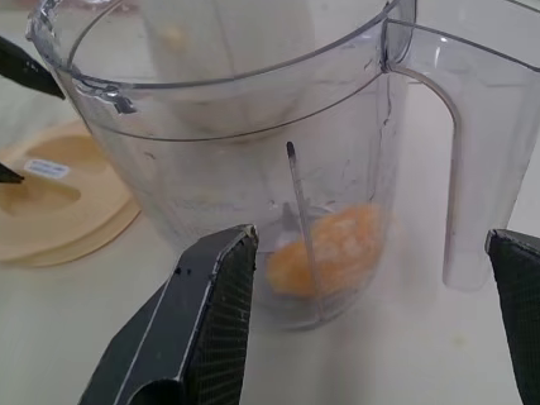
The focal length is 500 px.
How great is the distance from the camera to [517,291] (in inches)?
3.23

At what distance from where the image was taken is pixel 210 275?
0.236 ft

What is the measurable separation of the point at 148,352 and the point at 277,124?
8.6 centimetres

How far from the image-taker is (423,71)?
133 millimetres

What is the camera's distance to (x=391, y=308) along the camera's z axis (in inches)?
9.63

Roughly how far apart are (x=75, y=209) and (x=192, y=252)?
0.28 metres

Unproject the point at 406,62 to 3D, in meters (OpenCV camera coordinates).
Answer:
(0.037, -0.038, 0.134)

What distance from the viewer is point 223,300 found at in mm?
73

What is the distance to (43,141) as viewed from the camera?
15.11 inches

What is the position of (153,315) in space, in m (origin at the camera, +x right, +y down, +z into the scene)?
(-0.015, 0.015, 0.066)

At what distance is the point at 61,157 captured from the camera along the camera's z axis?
376 millimetres

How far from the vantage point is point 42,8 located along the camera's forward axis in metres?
0.16

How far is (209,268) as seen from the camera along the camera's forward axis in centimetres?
7.3

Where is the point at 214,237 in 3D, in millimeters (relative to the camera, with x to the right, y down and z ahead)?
(-9, 6, 86)
